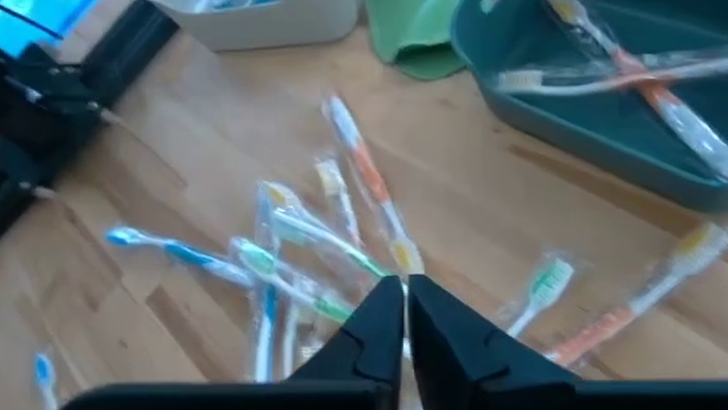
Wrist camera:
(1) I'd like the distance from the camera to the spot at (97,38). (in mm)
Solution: I'd estimate 526 millimeters.
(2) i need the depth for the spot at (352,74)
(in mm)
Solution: The spot at (352,74) sits about 374 millimeters away.
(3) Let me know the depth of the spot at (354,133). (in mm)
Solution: 341 millimeters, roughly.
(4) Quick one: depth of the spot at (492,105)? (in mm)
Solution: Roughly 288 millimeters.
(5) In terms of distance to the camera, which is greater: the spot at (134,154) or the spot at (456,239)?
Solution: I think the spot at (134,154).
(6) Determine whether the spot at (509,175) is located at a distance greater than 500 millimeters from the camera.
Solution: Nope.
